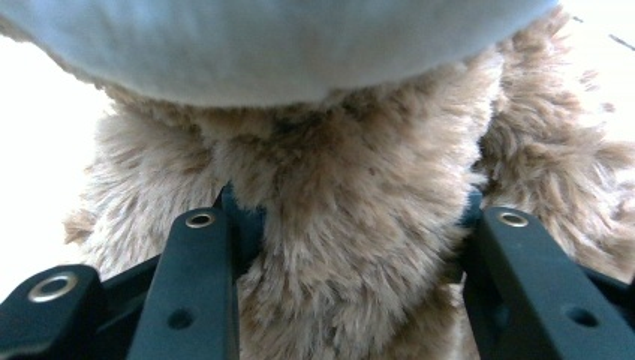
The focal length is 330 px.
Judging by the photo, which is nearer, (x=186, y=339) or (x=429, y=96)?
(x=186, y=339)

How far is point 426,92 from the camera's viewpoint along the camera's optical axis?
0.078 m

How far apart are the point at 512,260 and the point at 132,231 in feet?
0.315

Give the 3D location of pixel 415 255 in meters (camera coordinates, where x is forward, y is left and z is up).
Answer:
(0.075, -0.023, -0.018)

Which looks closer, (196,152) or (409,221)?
(409,221)

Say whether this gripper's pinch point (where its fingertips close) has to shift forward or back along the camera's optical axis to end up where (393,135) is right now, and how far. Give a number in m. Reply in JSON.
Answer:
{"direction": "back", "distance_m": 0.035}

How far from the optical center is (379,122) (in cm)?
7.8

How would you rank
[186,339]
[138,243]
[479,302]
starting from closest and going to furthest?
[186,339], [479,302], [138,243]

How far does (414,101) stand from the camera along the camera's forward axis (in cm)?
7.8

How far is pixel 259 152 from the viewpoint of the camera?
83 mm

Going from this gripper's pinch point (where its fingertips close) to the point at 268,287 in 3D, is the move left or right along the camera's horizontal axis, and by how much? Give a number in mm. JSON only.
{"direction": "left", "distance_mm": 22}

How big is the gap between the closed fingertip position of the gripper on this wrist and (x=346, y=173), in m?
0.036

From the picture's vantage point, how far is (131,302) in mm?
65

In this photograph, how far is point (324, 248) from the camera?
0.247ft

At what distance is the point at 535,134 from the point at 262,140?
0.259ft

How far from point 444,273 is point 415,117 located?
3.8 centimetres

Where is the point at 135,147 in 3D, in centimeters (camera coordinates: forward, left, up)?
(9.8, 5.5, 1.0)

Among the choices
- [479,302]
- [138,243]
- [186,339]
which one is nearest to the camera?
[186,339]

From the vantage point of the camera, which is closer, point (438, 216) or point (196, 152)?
point (438, 216)

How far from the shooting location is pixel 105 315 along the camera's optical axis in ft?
0.199

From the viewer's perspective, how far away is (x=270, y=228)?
0.257 ft

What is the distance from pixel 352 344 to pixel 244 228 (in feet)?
0.121

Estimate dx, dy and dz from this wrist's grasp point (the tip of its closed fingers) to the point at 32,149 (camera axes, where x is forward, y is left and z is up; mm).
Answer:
(110, 207, 28)

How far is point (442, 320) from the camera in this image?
0.080 metres

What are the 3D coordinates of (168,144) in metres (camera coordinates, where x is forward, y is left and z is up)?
(0.097, 0.044, 0.010)

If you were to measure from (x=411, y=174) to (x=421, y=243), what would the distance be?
0.053ft
